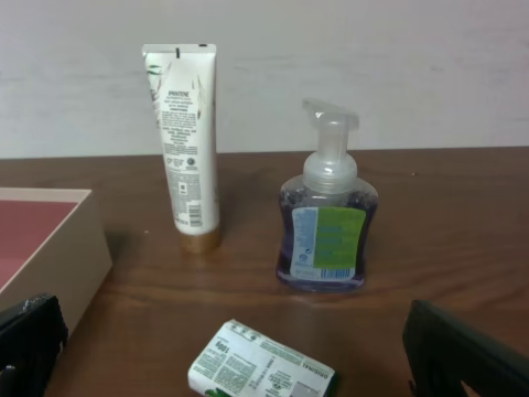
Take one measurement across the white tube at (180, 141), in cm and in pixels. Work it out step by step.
Real size ≈ 18.6 cm
Edges: (179, 45), (182, 233)
Size in the image = √((182 - 179)² + (233 - 45)²) = 188 px
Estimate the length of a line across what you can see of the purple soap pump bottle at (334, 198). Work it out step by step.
Real size ≈ 7.7 cm
Edges: (281, 189), (376, 206)
Size in the image = √((376 - 281)² + (206 - 189)²) = 97 px
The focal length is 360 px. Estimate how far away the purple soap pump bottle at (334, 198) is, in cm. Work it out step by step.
Depth = focal length · real size / size in the image = 360 · 7.7 / 97 = 28.6 cm
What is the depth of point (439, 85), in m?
0.549
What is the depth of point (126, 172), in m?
0.580
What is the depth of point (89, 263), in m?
0.338
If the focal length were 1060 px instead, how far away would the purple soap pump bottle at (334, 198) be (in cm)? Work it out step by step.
Depth = focal length · real size / size in the image = 1060 · 7.7 / 97 = 84.1 cm
